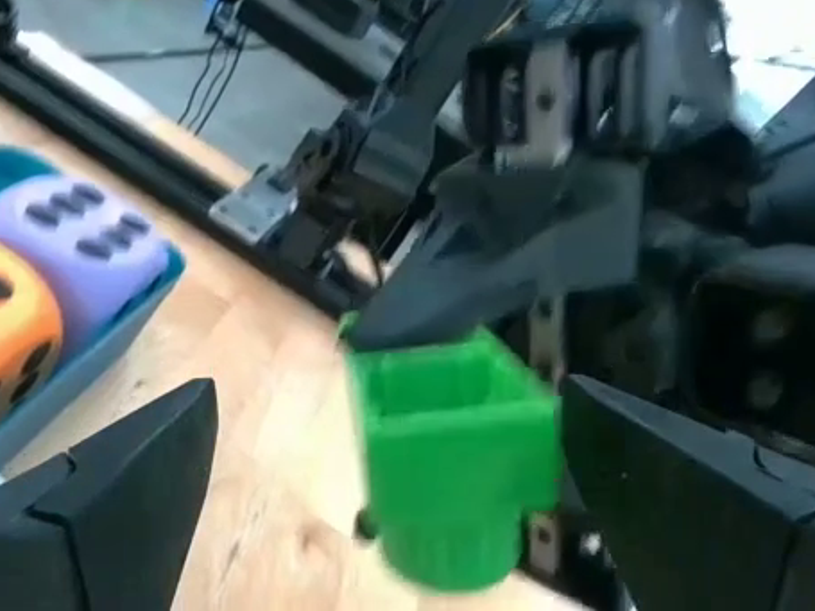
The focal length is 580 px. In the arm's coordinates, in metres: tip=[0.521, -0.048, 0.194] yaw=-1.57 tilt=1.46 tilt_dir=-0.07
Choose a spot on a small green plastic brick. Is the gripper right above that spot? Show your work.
Small green plastic brick: at (441, 520)
Spot straight below the gripper: (375, 405)
Error right in the image ≈ 0.014 m
Error up in the image ≈ -0.019 m
Image right, in the arm's axes = (cos(yaw), sin(yaw)) = (cos(-1.57), sin(-1.57)) = (0.001, -1.000)
Image up, in the arm's axes = (-sin(yaw), cos(yaw)) = (1.000, 0.001)
Move = error right × image right + error up × image up = 0.014 × (0.001, -1.000) + (-0.019) × (1.000, 0.001) = (-0.019, -0.014) m
Goal = tip + move = (0.521, -0.048) + (-0.019, -0.014) = (0.502, -0.062) m
Distance to move = √((-0.019)² + (-0.014)²) = 0.024 m
Lined up (within 0.02 m)? 0.024 ≥ 0.02, so no
